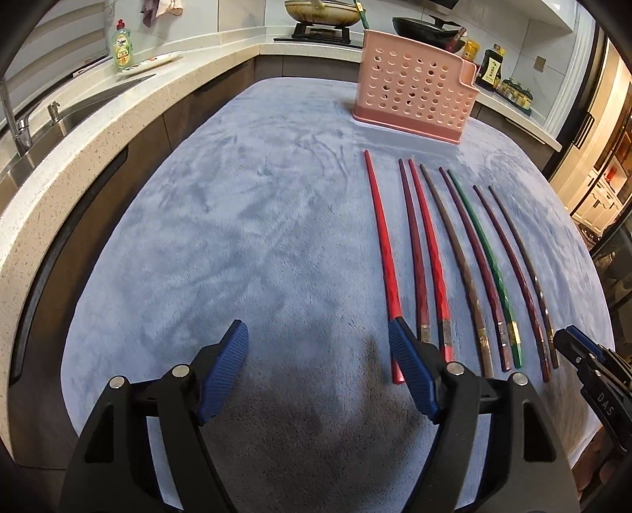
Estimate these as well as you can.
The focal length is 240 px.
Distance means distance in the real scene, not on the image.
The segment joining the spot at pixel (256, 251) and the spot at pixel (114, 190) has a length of 224 mm.
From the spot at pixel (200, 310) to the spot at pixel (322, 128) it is 262 mm.
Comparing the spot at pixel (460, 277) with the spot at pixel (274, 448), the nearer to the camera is the spot at pixel (274, 448).
